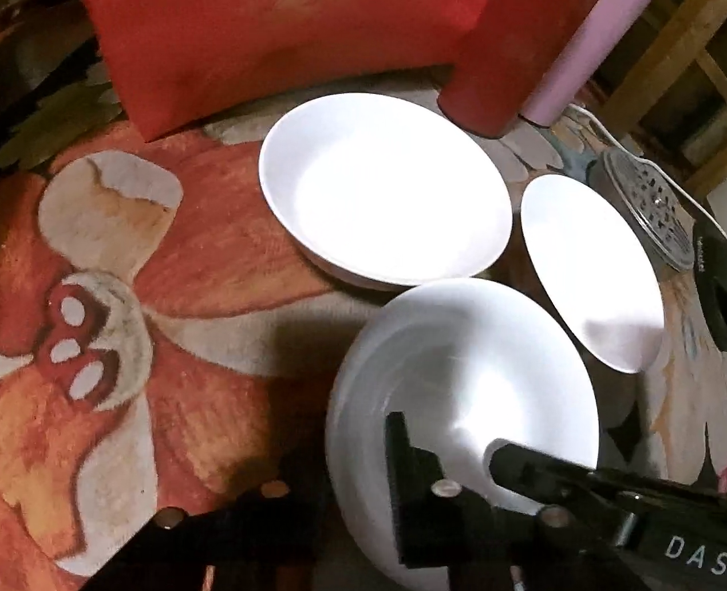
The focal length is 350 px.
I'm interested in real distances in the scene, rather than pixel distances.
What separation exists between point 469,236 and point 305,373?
9.3 centimetres

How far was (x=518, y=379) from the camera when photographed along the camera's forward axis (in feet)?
0.443

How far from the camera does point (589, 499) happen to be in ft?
0.247

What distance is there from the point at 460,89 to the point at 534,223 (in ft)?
0.426

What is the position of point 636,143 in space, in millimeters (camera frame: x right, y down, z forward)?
(423, -255, 392)

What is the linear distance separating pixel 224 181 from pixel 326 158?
5.9 centimetres

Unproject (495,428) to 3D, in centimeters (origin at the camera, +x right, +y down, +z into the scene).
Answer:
(5.7, 5.6, 13.6)

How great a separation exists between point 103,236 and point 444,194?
0.579ft

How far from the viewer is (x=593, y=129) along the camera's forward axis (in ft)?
1.105

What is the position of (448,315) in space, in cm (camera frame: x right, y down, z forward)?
(3.2, 0.7, 12.9)

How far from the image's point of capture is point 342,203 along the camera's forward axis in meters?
0.170

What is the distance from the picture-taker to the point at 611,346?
0.519 feet

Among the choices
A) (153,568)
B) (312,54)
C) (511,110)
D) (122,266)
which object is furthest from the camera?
(511,110)

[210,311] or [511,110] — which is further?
[511,110]

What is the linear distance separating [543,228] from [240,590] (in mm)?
204

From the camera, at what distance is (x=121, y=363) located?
126 millimetres

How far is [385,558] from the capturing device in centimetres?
8.2

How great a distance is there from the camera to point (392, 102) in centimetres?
16.0

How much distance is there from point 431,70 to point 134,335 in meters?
0.318

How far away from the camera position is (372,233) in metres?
0.170

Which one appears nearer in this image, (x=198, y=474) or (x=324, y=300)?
(x=198, y=474)

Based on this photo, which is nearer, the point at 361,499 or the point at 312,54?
the point at 361,499

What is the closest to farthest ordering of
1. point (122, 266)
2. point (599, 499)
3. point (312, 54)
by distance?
point (599, 499) < point (122, 266) < point (312, 54)
